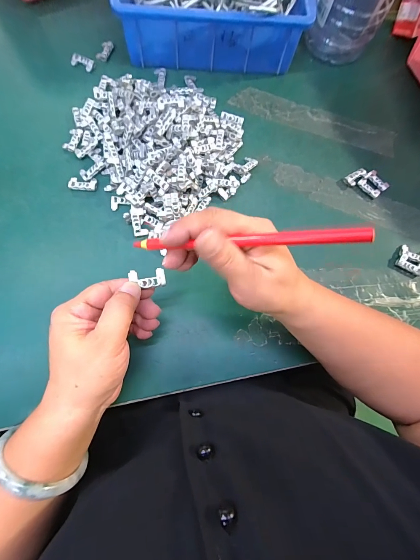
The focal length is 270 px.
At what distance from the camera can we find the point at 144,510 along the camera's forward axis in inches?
6.57

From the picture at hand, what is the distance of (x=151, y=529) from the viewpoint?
15.6 cm

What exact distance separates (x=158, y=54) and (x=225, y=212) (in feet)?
1.04

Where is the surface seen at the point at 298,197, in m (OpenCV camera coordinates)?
(0.110, -0.103, 0.344)

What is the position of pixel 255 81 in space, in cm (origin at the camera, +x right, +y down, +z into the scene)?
(6.4, -27.9, 38.7)

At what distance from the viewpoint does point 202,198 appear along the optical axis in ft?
1.06

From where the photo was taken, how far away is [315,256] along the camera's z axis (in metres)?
0.32

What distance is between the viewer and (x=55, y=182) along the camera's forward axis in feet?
1.06

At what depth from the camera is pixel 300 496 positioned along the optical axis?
6.17 inches

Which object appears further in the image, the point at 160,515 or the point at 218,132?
the point at 218,132

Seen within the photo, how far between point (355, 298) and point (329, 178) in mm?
157

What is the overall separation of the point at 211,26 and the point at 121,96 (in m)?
0.14

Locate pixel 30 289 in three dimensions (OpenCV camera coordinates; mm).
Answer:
(-190, 10, 291)

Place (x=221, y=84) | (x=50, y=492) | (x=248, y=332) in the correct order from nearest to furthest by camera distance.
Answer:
(x=50, y=492) < (x=248, y=332) < (x=221, y=84)

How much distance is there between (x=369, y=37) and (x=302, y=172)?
0.23 metres

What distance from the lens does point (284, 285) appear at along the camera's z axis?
0.656ft

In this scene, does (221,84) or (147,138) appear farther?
(221,84)

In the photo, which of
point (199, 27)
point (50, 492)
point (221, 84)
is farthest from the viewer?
point (221, 84)

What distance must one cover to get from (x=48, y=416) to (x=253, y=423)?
0.15 m

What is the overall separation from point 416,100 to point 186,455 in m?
0.54

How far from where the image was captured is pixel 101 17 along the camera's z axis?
1.300ft

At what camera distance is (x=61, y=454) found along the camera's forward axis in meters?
0.20

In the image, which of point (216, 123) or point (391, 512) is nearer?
point (391, 512)
